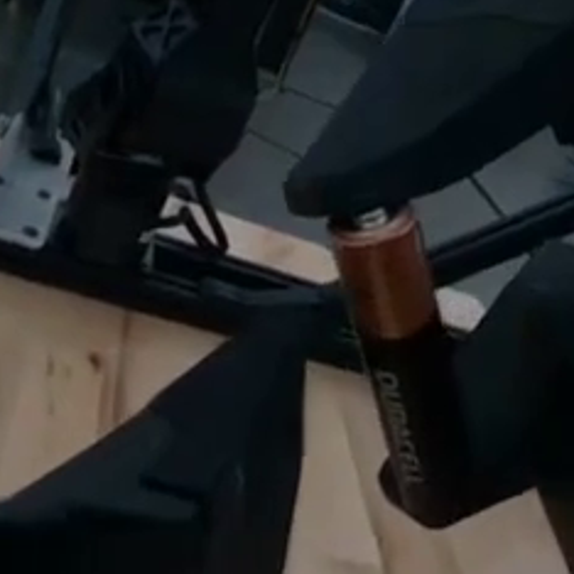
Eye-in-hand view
Let's figure out how wide the copper-and-black cylindrical battery at 378,244 is. I need it in inches. Number only.
Answer: 0.4
